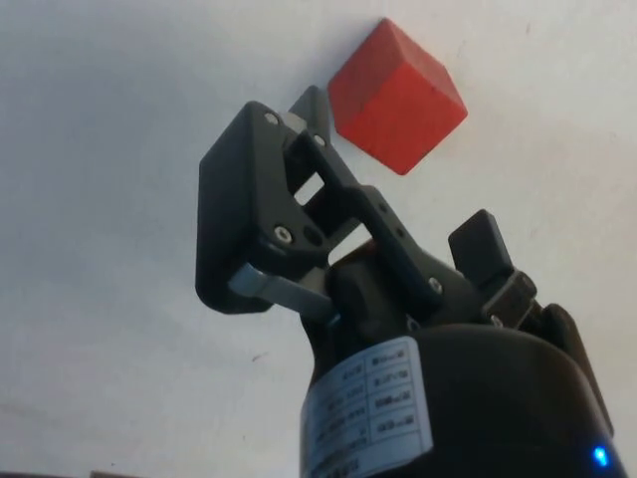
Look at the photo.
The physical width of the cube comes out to 0.070 m.
